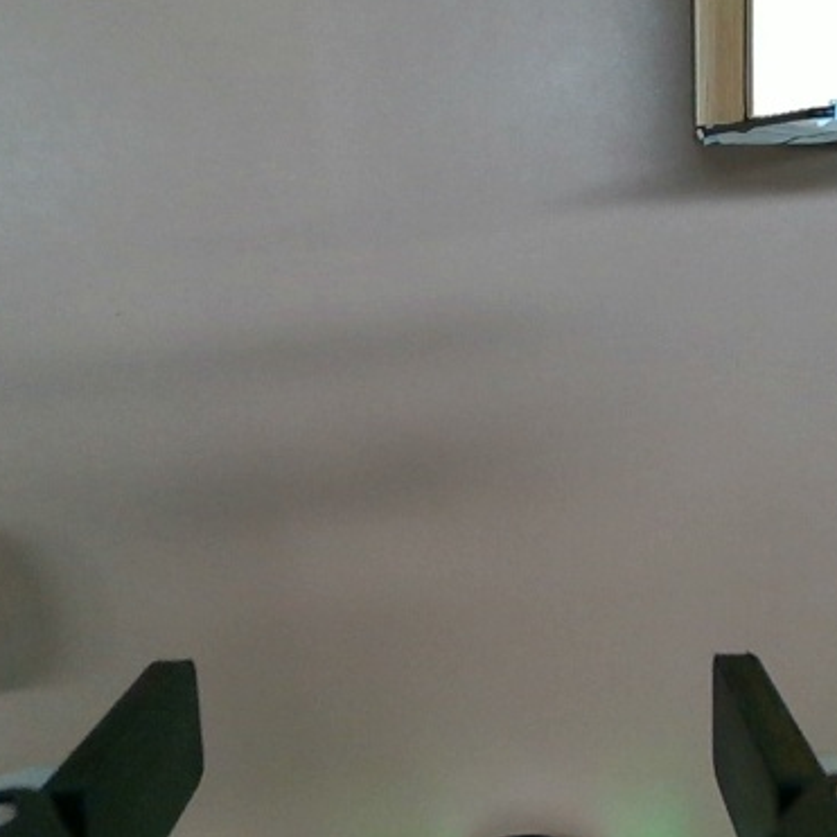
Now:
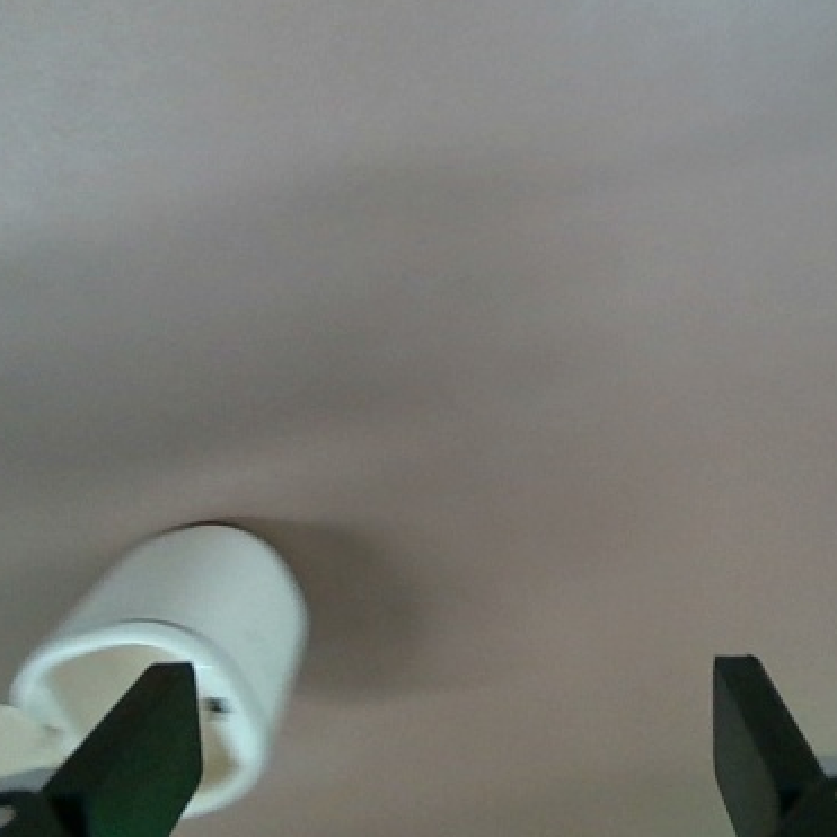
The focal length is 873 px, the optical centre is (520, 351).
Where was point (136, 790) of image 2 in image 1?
on the gripper
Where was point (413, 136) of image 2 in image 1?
[83, 187]
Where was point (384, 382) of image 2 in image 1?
[42, 397]
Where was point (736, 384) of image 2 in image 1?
[349, 435]
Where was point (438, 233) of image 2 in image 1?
[98, 271]
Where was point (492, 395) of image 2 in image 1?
[136, 421]
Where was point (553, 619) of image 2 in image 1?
[181, 640]
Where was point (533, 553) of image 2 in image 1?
[165, 573]
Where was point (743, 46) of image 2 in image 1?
[358, 147]
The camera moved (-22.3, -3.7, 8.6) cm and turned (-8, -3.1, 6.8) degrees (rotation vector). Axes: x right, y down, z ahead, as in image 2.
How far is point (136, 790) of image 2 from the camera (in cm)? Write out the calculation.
In image 1: it moves with the camera, so can't triangulate
Depth by eye ≈ 11.4 cm
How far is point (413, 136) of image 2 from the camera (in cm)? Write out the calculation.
In image 1: (83, 187)
Lens distortion: small
Corrected for the turn = (83, 187) rotated by (8, 3.1, -6.8) degrees = (104, 114)
Parallax in x = 104 - 413 = -309 px
Pixels from centre = 104 - 520 = -416 px
Depth = (focal length × move right - pixels from centre × move ahead) / parallax = (873 × (-22.3) - (-416) × 8.6) / (-309) = (-19467.9 - (-3577.6)) / (-309) = -15890.3 / (-309) = 51.4 cm
